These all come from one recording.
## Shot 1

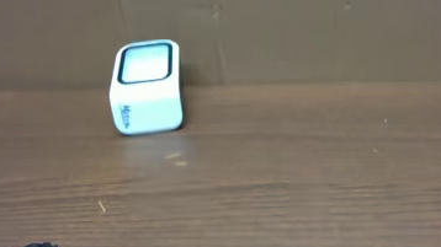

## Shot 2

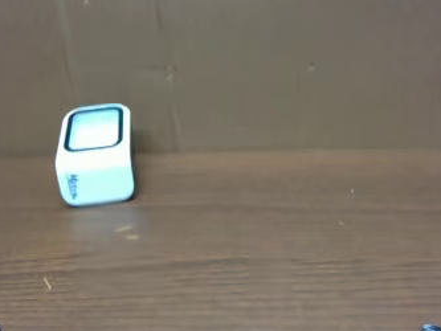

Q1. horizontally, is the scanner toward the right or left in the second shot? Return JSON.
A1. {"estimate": "left"}

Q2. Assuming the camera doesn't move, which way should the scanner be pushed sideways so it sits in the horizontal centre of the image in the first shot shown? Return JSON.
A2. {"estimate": "right"}

